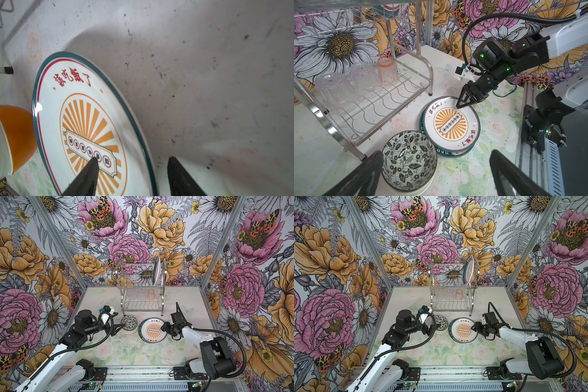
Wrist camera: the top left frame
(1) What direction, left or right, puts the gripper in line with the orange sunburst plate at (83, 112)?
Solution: Easy: left.
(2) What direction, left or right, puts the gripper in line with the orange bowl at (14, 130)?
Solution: Easy: left.
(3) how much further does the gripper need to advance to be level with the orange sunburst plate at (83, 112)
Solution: Roughly 5.3 cm ahead of the tips.
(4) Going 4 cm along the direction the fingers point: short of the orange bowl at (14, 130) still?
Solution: Yes.
